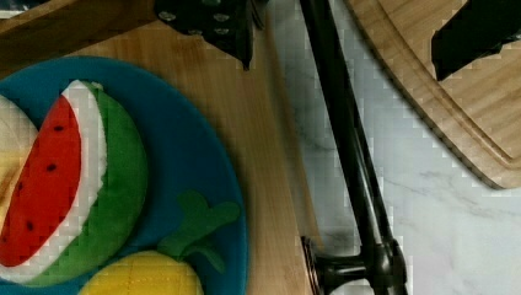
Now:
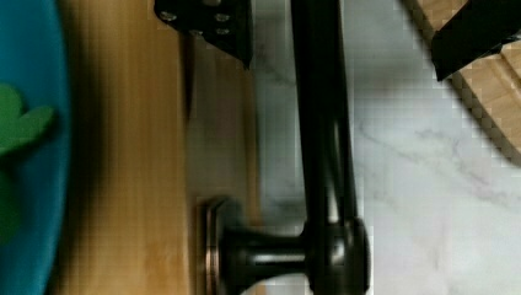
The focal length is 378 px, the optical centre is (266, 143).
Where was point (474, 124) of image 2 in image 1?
[460, 163]
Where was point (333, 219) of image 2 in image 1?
[379, 241]
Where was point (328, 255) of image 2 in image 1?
[379, 264]
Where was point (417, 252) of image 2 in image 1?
[436, 258]
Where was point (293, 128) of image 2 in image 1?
[334, 181]
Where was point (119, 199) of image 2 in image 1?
[264, 244]
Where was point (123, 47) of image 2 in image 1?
[252, 160]
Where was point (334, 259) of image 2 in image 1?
[384, 267]
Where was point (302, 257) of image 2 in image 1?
[364, 267]
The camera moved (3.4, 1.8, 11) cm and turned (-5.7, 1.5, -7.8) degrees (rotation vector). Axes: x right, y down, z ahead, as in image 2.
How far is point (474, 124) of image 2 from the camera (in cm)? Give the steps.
Match in image 1: (460, 163)
Lens distortion: small
Corrected for the turn = (460, 163) rotated by (5.7, -1.5, 7.8) degrees = (445, 151)
Shift in x = 445 - 474 = -29 px
Pixels from centre = 445 - 266 = 179 px
Depth = (focal length * move right - pixels from centre * move ahead) / shift = (378 * 3.4 - 179 * 11) / (-29) = (1285.2 - 1969) / (-29) = -683.8 / (-29) = 23.6 cm
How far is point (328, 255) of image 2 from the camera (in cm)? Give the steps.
Match in image 1: (379, 264)
Lens distortion: small
Corrected for the turn = (379, 264) rotated by (5.7, -1.5, 7.8) degrees = (351, 236)
Shift in x = 351 - 328 = 23 px
Pixels from centre = 351 - 266 = 85 px
Depth = (focal length * move right - pixels from centre * move ahead) / shift = (378 * 3.4 - 85 * 11) / 23 = (1285.2 - 935) / 23 = 350.2 / 23 = 15.2 cm
